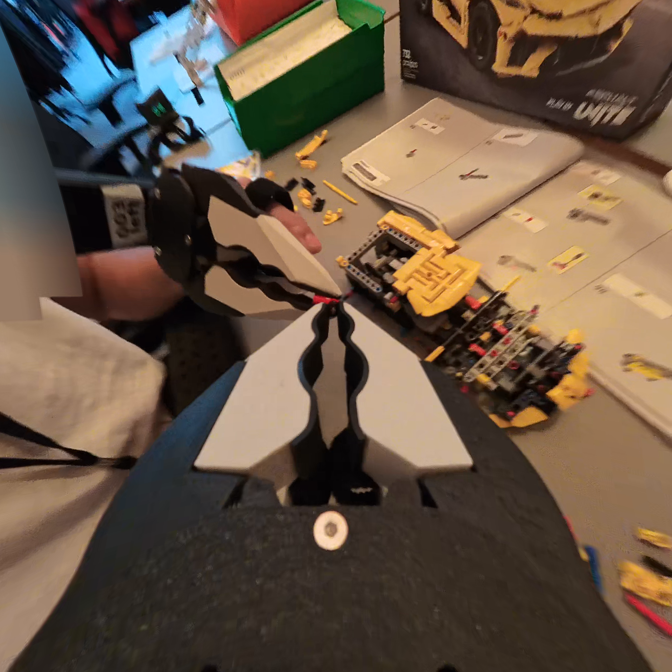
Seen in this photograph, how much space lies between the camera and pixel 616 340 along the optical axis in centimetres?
24.6

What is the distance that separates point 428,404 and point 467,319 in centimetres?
20.0

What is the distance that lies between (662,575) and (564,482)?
0.211 feet

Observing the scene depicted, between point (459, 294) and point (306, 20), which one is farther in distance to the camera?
point (306, 20)

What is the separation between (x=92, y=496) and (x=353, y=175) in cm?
49.7

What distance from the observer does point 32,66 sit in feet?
8.744

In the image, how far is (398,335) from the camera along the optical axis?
31.0 cm

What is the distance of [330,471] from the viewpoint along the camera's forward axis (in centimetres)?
26.6

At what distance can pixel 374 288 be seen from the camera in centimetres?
29.7

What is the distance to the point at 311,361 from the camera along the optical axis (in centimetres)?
10.1

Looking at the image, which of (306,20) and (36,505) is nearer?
(36,505)

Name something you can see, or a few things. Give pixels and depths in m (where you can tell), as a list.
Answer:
- open instruction booklet (545, 203): 0.319 m
- red pin (323, 299)
- green bin (309, 94): 0.485 m

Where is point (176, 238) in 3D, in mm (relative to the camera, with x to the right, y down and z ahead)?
(-111, -68, 196)

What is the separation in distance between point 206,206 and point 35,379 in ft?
0.732

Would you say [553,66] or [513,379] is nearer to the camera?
[513,379]

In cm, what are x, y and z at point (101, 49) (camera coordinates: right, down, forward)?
(-180.4, -220.2, 216.7)

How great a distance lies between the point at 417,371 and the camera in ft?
0.299

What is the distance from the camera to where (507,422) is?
0.783ft
